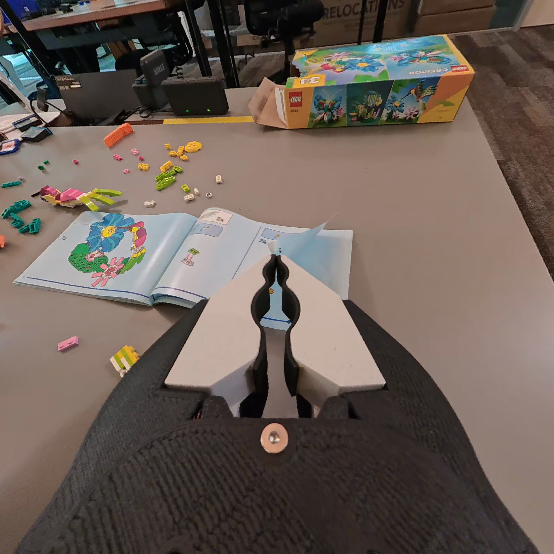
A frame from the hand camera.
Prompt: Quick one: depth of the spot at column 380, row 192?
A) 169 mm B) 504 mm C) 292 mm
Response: C) 292 mm

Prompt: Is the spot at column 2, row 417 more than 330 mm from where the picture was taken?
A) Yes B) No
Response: B) No

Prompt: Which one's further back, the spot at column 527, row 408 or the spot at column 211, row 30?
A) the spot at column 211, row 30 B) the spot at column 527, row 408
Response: A) the spot at column 211, row 30

